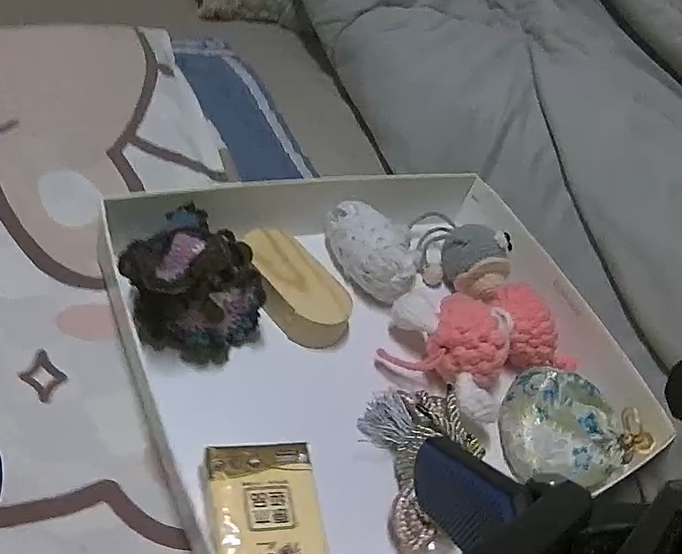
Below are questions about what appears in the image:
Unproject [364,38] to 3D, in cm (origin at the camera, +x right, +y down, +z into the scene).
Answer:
(3.2, -25.2, 63.6)

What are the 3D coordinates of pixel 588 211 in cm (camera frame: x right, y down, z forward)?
(20.0, -5.2, 47.5)

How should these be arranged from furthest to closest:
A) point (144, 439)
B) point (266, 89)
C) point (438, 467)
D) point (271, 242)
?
1. point (266, 89)
2. point (271, 242)
3. point (144, 439)
4. point (438, 467)

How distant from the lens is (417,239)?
0.511 metres

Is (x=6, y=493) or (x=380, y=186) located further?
(x=380, y=186)

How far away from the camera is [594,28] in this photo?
2.149ft

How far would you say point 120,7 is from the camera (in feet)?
2.267

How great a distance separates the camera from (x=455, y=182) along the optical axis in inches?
20.30

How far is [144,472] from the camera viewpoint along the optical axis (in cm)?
30.0

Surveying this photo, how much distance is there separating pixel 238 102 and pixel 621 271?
1.191 ft

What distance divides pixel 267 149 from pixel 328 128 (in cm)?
12.0

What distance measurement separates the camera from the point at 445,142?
1.823 ft

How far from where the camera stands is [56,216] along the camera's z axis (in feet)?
1.314

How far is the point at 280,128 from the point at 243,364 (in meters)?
0.274

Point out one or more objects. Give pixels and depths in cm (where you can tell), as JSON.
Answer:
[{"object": "grey duvet", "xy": [504, 20], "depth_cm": 64.7}, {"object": "shallow white cardboard box", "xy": [126, 289]}]

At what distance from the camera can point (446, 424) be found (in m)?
0.329

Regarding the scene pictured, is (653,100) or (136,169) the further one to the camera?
(653,100)

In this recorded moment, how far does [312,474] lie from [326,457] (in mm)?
40
